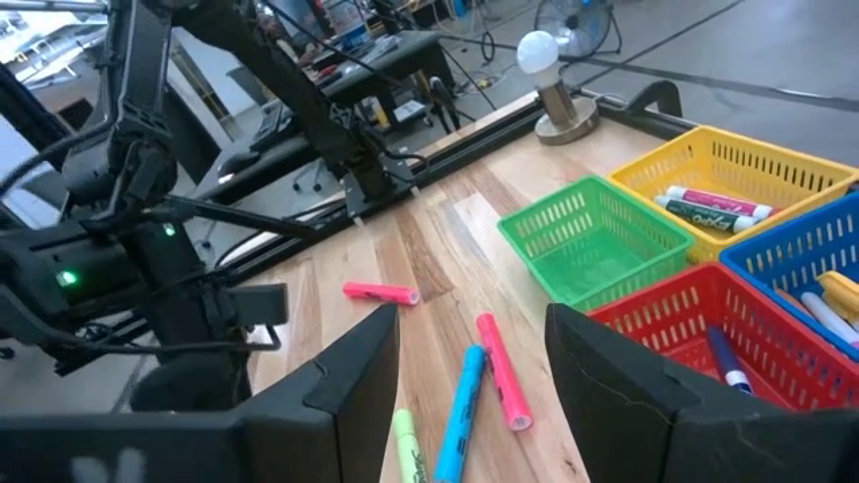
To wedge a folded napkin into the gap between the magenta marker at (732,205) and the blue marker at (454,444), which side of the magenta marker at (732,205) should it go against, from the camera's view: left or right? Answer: Left
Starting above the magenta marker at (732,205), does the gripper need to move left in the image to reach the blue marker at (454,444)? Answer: Yes
